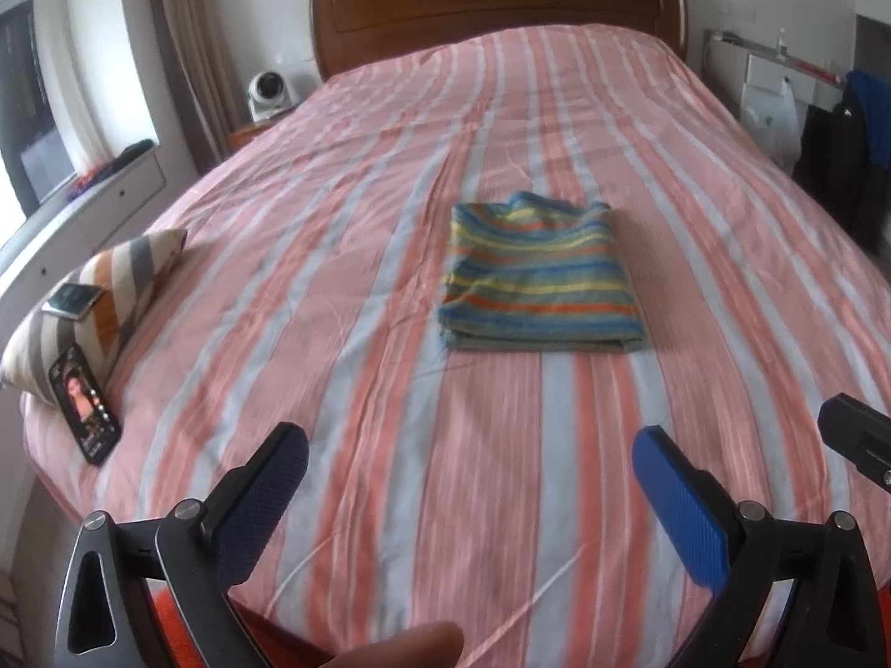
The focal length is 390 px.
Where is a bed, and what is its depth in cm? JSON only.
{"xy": [505, 92], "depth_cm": 106.1}
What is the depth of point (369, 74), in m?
1.430
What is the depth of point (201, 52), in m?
1.371
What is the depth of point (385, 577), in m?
0.217
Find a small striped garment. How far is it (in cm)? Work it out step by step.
Pixel: (539, 279)
Edge pixels: (448, 268), (625, 272)
Size in pixels = √((625 − 448)² + (272 − 268)²) = 177 px
True size ≈ 18.8 cm
Depth = focal length × true size / size in pixels = 390 × 18.8 / 177 = 41.4 cm
